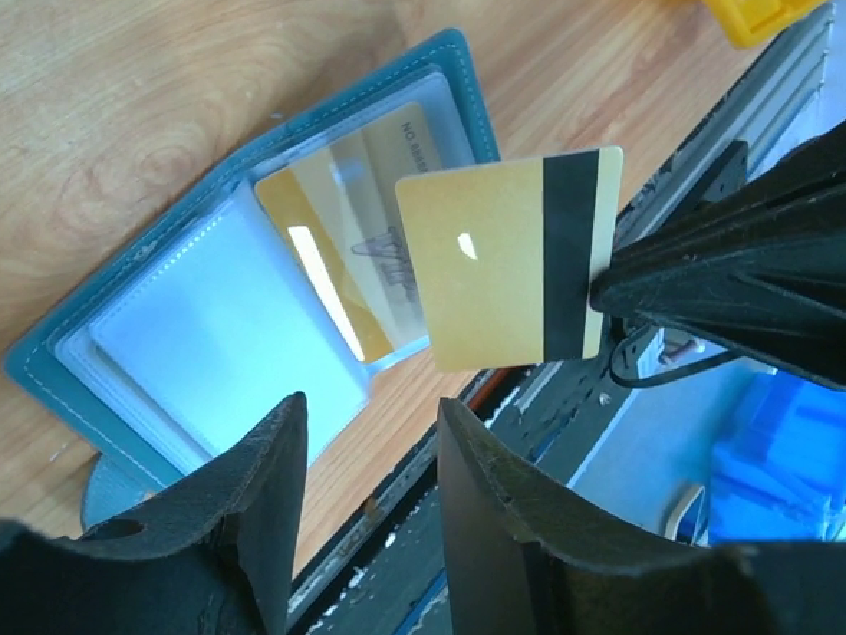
Someone facing the camera is told to glance toward the wallet. With 12 o'clock straight ahead, should they glance nearer 9 o'clock or 3 o'clock?
Options: 3 o'clock | 9 o'clock
3 o'clock
Suppose the image is mirrored so that its left and right trade places. Is the wallet then on the left or right side?
Options: right | left
right
